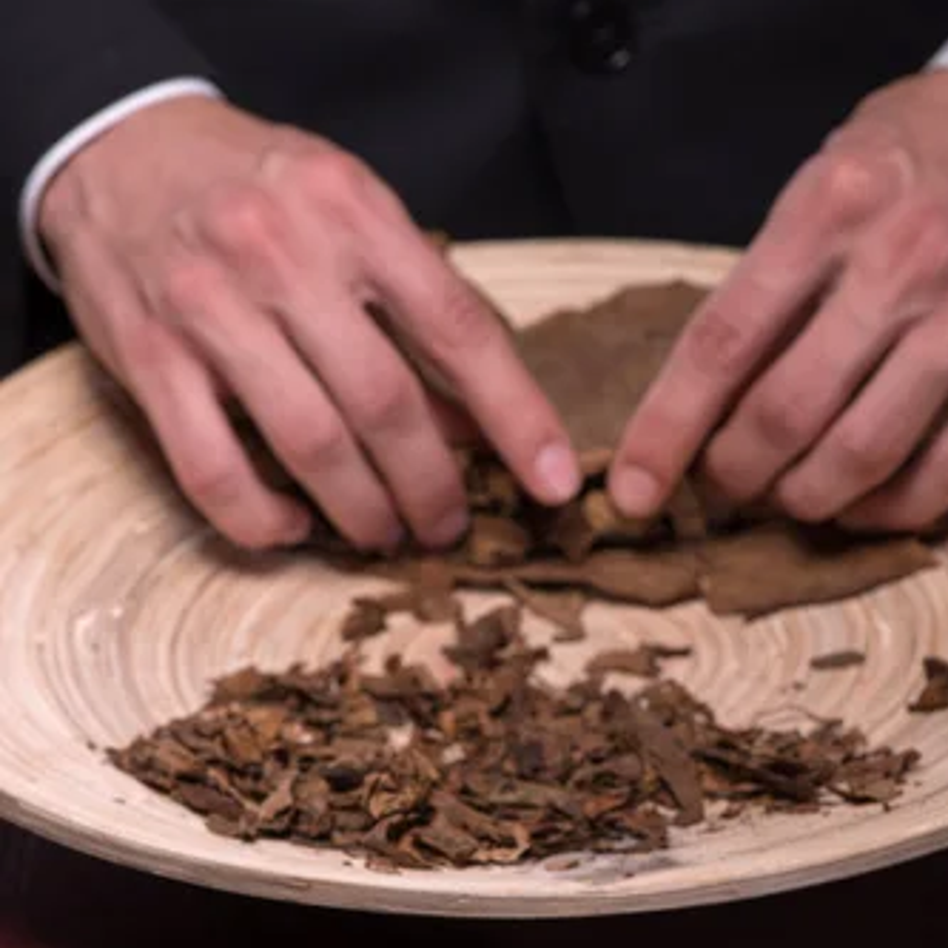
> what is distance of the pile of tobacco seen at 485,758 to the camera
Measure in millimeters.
Approx. 972 mm
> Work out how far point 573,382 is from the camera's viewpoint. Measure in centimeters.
Approx. 109.8 cm
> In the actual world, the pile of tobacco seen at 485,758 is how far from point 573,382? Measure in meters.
Approx. 0.166 m
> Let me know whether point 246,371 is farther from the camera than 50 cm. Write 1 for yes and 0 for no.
1
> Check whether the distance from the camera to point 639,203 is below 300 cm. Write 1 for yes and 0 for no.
1
